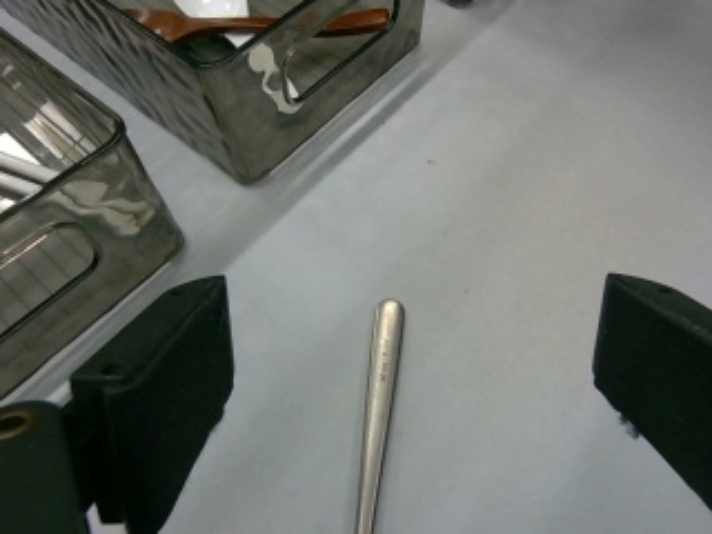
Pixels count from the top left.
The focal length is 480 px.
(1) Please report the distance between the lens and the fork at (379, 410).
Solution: Roughly 19.7 cm from the viewpoint.
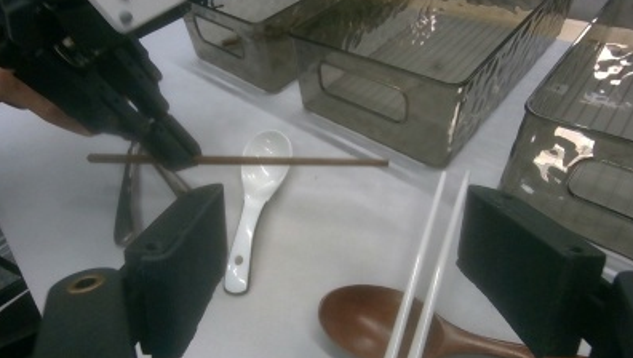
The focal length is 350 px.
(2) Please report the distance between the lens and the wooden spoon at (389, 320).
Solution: Roughly 18.4 cm from the viewpoint.
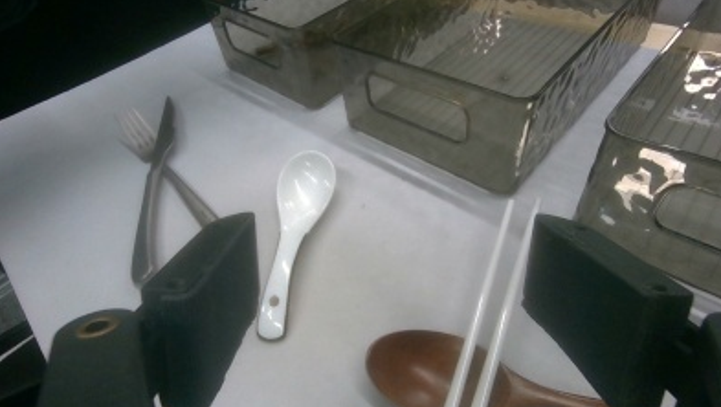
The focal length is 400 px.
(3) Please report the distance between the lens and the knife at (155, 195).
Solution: Roughly 31.0 cm from the viewpoint.
